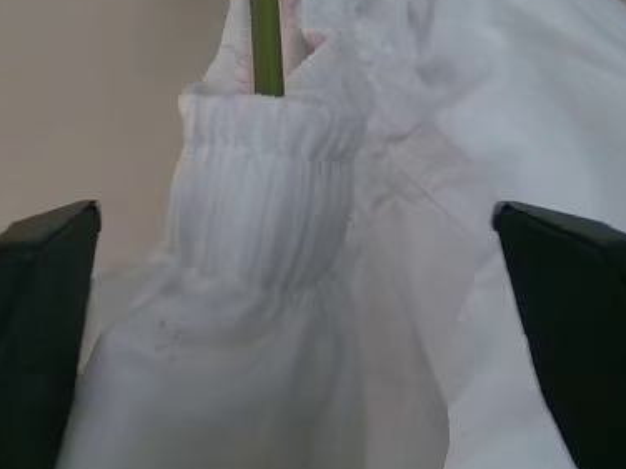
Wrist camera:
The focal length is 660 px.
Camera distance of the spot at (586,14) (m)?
0.245
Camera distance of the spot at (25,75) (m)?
0.260
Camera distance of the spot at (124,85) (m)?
0.252
